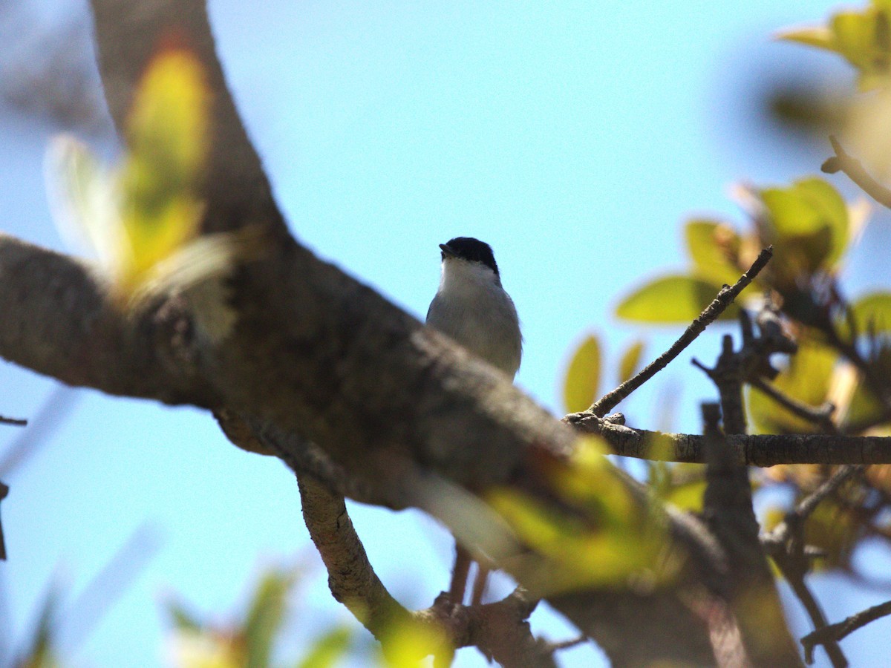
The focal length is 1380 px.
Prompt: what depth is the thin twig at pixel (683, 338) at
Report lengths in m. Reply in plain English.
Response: The distance between the lens and the thin twig at pixel (683, 338) is 0.610 metres.

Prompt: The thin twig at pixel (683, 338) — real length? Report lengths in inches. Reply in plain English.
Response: The object referred to as the thin twig at pixel (683, 338) is roughly 4.5 inches long.

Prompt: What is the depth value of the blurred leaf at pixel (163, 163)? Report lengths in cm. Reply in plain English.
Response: The blurred leaf at pixel (163, 163) has a depth from the camera of 33.0 centimetres.

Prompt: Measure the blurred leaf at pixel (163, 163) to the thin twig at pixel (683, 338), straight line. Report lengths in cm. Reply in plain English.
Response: Between the blurred leaf at pixel (163, 163) and the thin twig at pixel (683, 338), the distance is 33.2 centimetres.

